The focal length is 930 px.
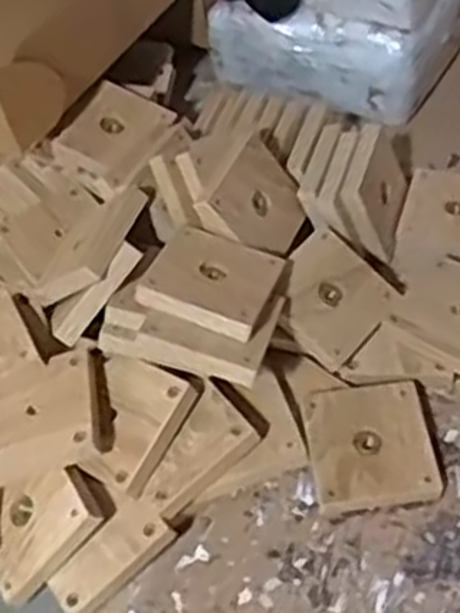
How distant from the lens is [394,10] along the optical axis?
2.660 ft

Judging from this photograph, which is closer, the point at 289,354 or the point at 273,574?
the point at 273,574

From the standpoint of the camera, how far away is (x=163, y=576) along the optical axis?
63.2 cm

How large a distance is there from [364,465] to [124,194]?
10.24 inches

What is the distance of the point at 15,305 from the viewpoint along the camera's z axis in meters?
0.705

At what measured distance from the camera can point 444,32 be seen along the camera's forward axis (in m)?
0.888

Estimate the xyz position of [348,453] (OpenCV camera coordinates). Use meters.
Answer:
(0.081, 0.100, 0.643)

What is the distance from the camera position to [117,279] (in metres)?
0.665

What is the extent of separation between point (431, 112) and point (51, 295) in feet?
1.373

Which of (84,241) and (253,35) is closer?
(84,241)

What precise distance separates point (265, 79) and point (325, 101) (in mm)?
63

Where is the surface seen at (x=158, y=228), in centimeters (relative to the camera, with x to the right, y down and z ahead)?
(-5.5, -6.1, 71.6)

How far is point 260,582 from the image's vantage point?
24.40 inches

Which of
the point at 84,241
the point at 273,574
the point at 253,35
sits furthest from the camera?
the point at 253,35

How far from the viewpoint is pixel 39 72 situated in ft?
2.358

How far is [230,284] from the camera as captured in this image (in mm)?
651

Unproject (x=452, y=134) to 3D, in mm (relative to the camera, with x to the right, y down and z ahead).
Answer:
(209, -162, 864)

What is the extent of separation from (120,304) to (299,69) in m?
0.345

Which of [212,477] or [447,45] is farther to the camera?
[447,45]

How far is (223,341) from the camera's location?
2.051 ft

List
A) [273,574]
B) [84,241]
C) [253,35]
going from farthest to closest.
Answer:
[253,35] > [84,241] > [273,574]

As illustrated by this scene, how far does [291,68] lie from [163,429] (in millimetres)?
408

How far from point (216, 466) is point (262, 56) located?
1.421 feet
